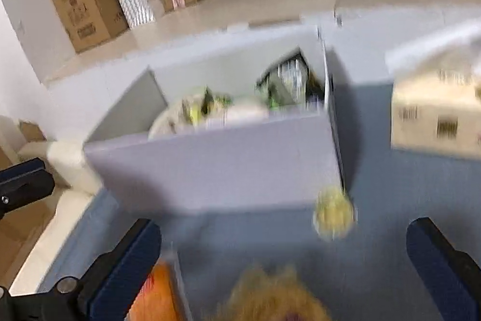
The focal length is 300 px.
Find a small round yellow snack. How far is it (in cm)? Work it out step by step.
Location: (334, 212)
Opposite edges: (322, 191), (342, 237)
Span in pixels = √((342 - 322)² + (237 - 191)²) = 50 px
Physical span ≈ 5.0 cm
Depth = focal length · physical span / span in pixels = 300 · 5.0 / 50 = 30.0 cm
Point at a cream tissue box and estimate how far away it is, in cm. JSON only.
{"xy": [447, 113], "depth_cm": 27.4}
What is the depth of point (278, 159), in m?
0.270
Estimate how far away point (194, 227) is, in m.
0.320
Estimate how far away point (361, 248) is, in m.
0.254
